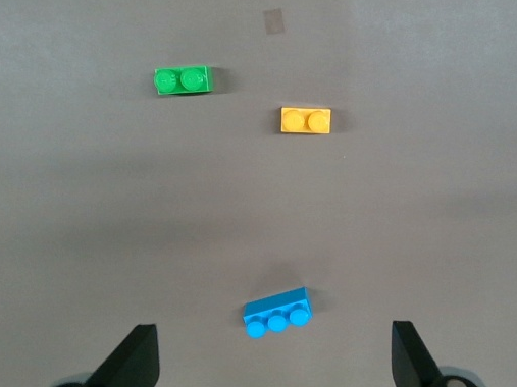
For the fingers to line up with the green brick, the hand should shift 5 inches to the left.
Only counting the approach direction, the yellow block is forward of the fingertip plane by 13 inches.
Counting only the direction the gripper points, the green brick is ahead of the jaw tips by 13 inches.
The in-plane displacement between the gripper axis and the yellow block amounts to 0 inches to the right and 4 inches up.
